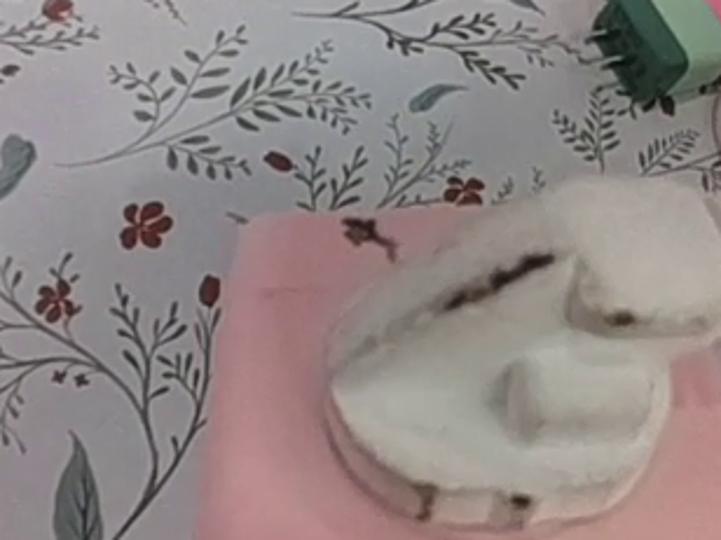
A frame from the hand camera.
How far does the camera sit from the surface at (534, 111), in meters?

0.283 m

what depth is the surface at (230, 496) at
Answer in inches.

2.9 in

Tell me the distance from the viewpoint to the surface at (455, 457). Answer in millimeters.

67 mm

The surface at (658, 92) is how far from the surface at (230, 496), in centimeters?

26.7 cm

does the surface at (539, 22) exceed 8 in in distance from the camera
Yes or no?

yes

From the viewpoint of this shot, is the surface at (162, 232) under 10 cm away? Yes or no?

no

